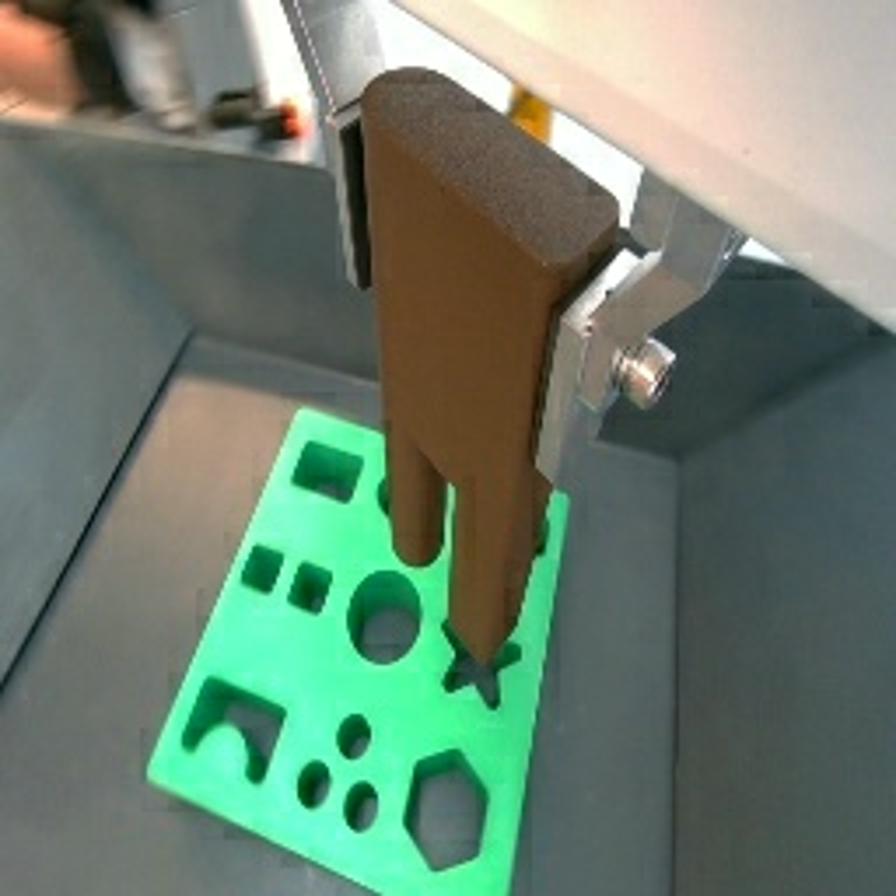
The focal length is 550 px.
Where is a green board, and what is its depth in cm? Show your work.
Location: (327, 712)
Endpoints: (217, 608), (532, 715)
Apparent size = sqrt((532 - 217)^2 + (715 - 608)^2) = 333 px
Real size ≈ 22.5 cm
Distance from the camera = focal length * real size / apparent size = 550 * 22.5 / 333 = 37.2 cm
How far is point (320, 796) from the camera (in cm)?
36.6
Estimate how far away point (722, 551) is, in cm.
41.6
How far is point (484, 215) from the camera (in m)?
0.106
